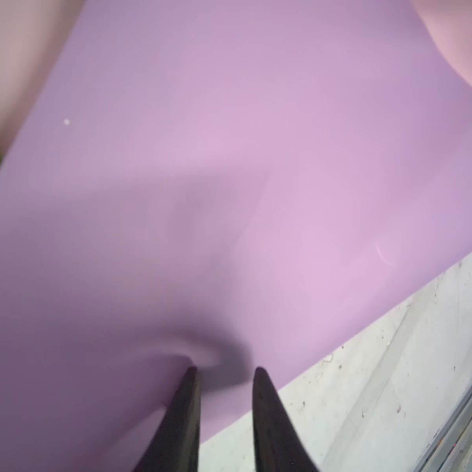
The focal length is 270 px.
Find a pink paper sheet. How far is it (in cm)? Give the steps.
Pixel: (258, 164)
Endpoints: (39, 99), (249, 392)
Size in the image = sqrt((249 - 39)^2 + (392 - 99)^2) = 360 px
True size ≈ 11.7 cm
Distance = focal length * true size / size in the image = 270 * 11.7 / 360 = 8.8 cm
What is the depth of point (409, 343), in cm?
18.1
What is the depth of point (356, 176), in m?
0.11
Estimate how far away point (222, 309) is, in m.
0.10
